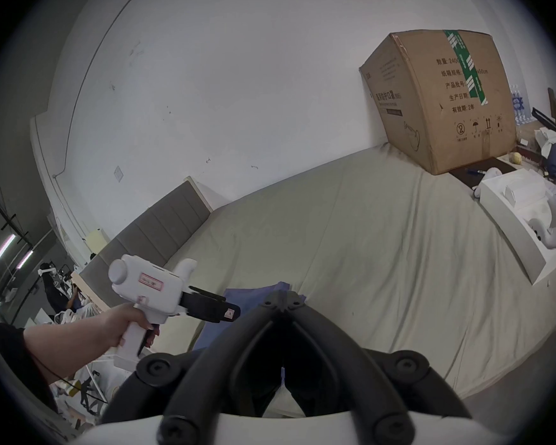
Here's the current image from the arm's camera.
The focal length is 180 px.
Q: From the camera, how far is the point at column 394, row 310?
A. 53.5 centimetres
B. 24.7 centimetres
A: B. 24.7 centimetres
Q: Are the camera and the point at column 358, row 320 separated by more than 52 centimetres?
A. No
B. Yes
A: A. No
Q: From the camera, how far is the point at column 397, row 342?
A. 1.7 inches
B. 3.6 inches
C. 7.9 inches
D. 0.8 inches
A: C. 7.9 inches
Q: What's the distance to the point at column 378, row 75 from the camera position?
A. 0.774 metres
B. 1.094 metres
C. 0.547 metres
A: C. 0.547 metres
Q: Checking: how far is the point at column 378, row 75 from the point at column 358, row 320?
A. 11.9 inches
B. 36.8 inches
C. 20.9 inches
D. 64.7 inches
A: B. 36.8 inches
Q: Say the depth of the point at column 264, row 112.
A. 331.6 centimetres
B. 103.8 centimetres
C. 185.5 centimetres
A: B. 103.8 centimetres
